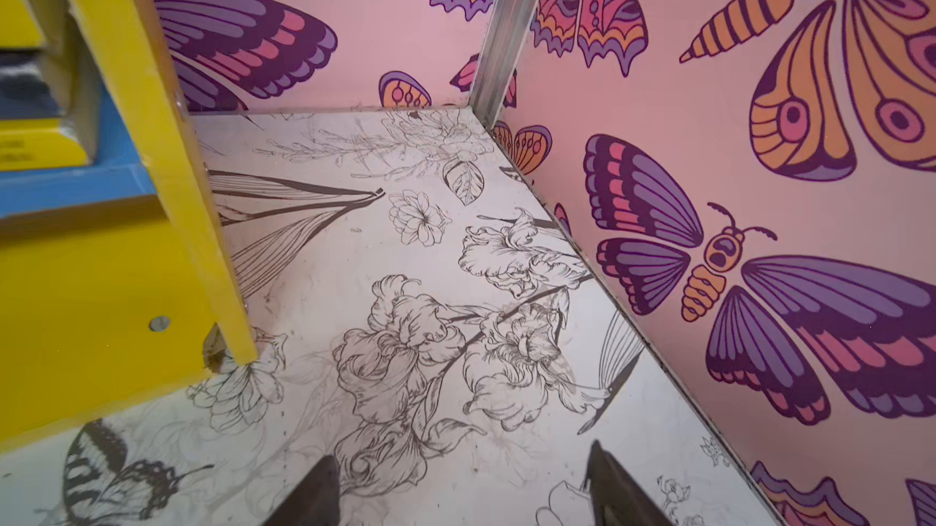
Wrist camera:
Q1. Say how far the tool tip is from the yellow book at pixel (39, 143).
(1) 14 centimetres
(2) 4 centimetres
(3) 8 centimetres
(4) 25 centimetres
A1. 1

